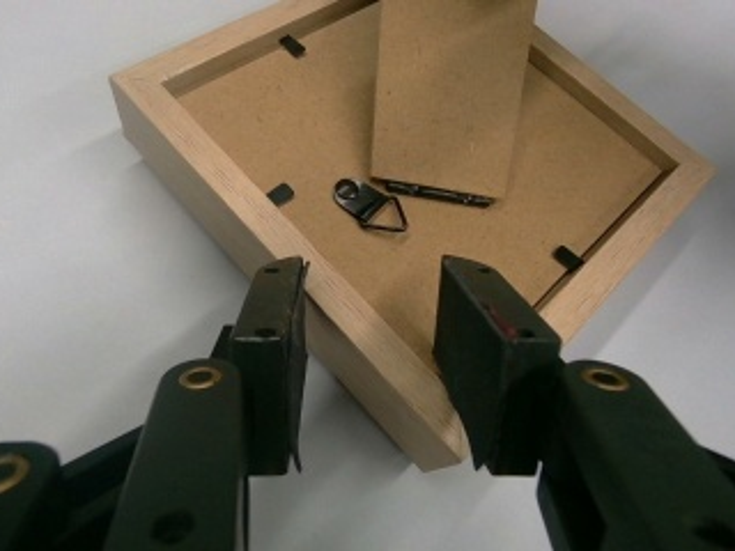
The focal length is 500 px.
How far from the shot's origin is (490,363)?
2.77 inches

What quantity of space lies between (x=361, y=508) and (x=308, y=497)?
0.50 inches

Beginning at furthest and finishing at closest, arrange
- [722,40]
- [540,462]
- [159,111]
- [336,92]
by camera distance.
1. [722,40]
2. [336,92]
3. [159,111]
4. [540,462]

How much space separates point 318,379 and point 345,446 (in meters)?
0.018

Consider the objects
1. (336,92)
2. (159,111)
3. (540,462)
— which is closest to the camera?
(540,462)

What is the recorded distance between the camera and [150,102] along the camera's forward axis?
116 millimetres

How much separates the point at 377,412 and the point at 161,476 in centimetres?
7.4

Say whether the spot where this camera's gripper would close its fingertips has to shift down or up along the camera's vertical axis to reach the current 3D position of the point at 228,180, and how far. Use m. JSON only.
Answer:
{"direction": "up", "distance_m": 0.029}

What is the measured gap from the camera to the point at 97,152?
141mm

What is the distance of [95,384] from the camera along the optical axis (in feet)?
0.372

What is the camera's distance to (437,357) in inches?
4.06

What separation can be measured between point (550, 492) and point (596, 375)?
1.6 cm

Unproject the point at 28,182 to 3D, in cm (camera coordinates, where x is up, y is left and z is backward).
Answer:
(2.6, 9.5, -13.2)

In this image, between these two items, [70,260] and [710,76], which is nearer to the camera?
[70,260]

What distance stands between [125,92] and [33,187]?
0.043 metres

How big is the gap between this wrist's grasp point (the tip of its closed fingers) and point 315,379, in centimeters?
2.7

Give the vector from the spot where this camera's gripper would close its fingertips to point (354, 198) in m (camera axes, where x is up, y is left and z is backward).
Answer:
(0.026, 0.003, -0.009)

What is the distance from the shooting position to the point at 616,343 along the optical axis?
157mm

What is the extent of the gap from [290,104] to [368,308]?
62 mm

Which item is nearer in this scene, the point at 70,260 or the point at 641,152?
the point at 70,260

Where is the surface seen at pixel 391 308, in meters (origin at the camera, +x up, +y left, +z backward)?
(-0.007, -0.005, -0.113)

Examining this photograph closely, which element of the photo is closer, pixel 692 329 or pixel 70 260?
pixel 70 260

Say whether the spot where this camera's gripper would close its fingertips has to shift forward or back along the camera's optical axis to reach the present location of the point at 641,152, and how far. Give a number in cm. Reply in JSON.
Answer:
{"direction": "forward", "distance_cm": 3.9}

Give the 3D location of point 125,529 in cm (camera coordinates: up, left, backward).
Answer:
(-2.2, 2.1, -4.0)

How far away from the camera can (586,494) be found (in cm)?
6.3

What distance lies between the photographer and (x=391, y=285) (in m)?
0.115

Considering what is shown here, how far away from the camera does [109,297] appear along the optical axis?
0.405 ft
